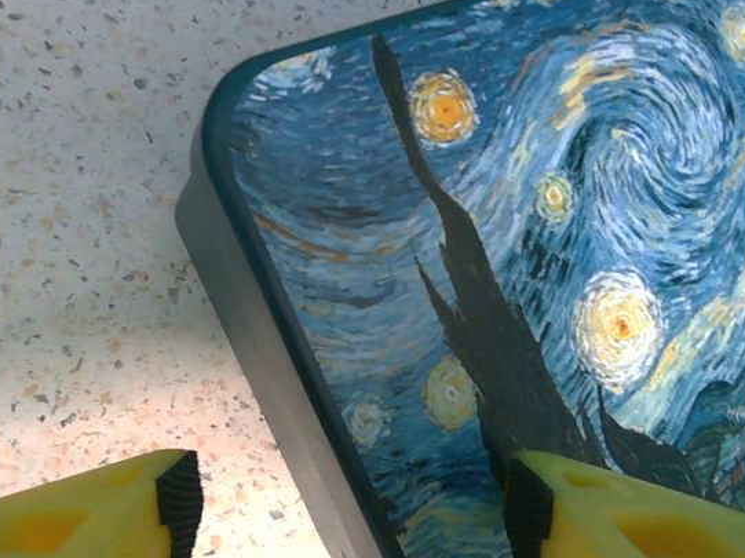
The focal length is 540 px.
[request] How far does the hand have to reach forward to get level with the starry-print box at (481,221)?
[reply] About 2.4 centimeters
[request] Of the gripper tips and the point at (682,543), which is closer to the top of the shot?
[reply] The gripper tips
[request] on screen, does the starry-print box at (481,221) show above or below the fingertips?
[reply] Above
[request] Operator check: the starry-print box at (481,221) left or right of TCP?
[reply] Right
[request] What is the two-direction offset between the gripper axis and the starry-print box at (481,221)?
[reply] Right 2.4 centimeters, up 3.9 centimeters
